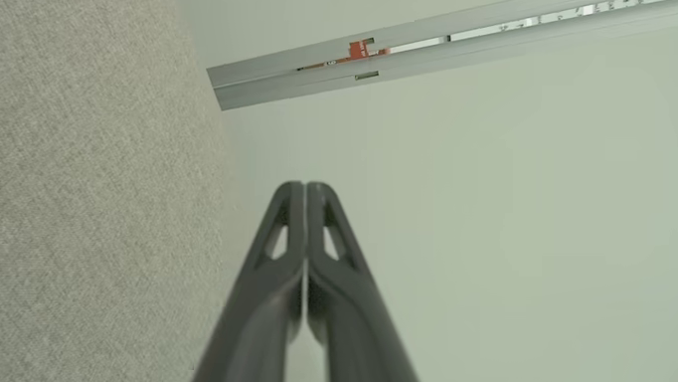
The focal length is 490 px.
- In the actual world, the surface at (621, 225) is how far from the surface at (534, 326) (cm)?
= 25.5
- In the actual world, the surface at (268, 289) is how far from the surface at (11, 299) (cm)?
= 13.6
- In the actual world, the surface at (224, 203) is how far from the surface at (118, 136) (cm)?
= 12.4
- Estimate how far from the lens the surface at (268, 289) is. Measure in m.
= 0.076
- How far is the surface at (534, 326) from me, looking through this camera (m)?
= 0.955
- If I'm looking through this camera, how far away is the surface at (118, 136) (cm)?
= 23.1
